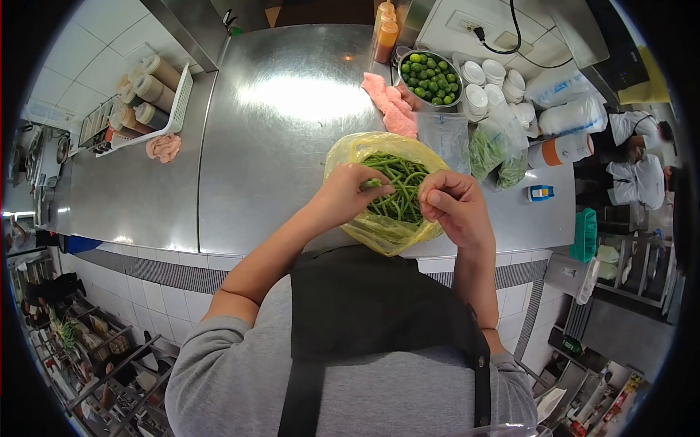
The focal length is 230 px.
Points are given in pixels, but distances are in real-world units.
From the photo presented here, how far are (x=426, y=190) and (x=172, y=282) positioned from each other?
2104mm

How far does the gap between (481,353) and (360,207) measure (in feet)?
0.81

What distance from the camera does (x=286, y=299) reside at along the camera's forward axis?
23.0cm

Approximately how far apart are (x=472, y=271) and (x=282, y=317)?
0.28 metres

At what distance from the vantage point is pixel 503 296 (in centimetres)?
157.1

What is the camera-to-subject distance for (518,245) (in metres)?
0.66

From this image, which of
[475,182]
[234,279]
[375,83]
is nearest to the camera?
[475,182]

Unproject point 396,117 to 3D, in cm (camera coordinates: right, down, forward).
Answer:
(11.4, -25.4, 50.9)

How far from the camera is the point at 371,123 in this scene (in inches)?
21.58

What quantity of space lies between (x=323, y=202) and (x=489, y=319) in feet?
1.16

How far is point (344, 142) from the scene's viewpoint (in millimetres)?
354

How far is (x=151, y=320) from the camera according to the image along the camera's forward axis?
4.742 feet

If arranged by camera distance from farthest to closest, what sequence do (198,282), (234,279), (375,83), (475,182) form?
(198,282)
(375,83)
(234,279)
(475,182)

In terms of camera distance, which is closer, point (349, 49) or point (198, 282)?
point (349, 49)

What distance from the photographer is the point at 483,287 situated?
306 millimetres

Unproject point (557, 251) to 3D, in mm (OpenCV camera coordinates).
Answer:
(2131, 333, 1541)

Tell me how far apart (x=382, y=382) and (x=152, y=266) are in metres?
2.20

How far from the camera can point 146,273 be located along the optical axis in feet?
4.56

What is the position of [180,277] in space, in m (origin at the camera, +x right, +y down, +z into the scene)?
(-1.475, 0.506, 1.490)

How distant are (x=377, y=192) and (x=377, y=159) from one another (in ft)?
0.47

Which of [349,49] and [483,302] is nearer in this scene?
[483,302]

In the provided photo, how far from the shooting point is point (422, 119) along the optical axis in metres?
0.51
